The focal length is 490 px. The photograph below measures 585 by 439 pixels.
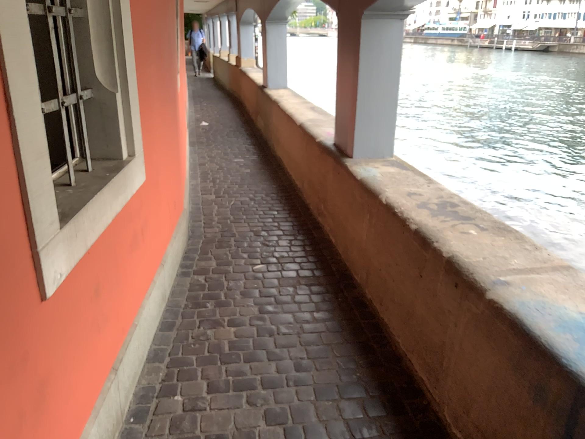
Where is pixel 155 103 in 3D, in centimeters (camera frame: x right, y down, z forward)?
(-62, -55, 231)

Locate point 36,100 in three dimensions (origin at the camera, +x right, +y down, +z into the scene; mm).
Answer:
(-582, -276, 1137)

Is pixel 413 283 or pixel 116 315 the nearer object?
pixel 116 315

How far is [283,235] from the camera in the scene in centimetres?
341

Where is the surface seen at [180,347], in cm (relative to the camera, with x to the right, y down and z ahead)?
(-48, 58, 221)

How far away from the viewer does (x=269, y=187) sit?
4426 mm

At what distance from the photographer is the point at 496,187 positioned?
2461 millimetres

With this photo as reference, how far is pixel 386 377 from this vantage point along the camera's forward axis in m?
2.06

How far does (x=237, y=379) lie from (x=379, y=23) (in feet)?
6.91

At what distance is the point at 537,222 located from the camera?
2.07 meters

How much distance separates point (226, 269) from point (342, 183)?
0.90 m

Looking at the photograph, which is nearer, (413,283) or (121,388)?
(121,388)

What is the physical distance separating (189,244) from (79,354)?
180 centimetres

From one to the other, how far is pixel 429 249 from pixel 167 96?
1549 mm

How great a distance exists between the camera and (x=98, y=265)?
5.21 feet

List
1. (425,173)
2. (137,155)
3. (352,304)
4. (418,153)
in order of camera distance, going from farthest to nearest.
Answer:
(418,153) → (425,173) → (352,304) → (137,155)

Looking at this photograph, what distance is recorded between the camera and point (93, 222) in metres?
1.49

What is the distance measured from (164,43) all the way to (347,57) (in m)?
1.14

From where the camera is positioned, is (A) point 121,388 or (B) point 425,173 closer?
(A) point 121,388

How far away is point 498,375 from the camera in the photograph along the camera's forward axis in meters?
1.46

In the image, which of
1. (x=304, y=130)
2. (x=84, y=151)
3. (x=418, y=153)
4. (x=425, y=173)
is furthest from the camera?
(x=304, y=130)

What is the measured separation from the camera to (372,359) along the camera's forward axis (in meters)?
2.17

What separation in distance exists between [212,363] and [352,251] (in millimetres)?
1177
